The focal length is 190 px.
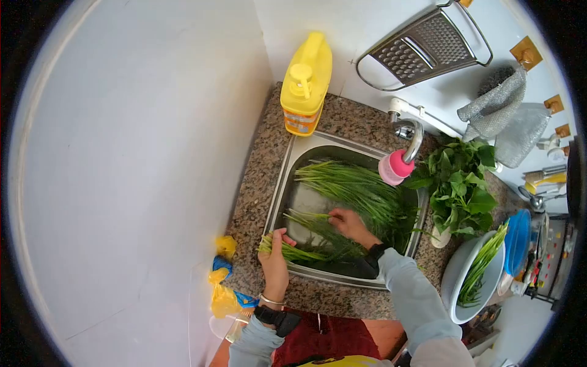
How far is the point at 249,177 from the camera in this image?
0.435 m

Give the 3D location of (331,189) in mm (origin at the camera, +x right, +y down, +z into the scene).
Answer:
(108, 18, 570)

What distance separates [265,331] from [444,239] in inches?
20.72

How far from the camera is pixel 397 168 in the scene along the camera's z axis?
0.243m

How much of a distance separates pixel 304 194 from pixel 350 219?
17.1cm

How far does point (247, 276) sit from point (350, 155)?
1.493 feet

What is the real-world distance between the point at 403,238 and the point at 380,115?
0.358 metres

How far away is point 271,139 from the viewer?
44.4cm

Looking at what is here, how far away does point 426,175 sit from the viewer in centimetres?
43.1

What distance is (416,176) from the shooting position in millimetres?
440

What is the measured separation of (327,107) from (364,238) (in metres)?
0.336

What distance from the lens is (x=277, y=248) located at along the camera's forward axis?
1.186 ft

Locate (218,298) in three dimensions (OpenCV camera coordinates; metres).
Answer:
(-0.216, 0.319, 0.425)

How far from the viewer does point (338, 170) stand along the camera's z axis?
0.561 m

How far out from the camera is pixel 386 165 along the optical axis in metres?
0.263

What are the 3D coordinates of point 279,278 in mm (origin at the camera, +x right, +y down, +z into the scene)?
(-32, 182, 331)

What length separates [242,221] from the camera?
0.428 metres
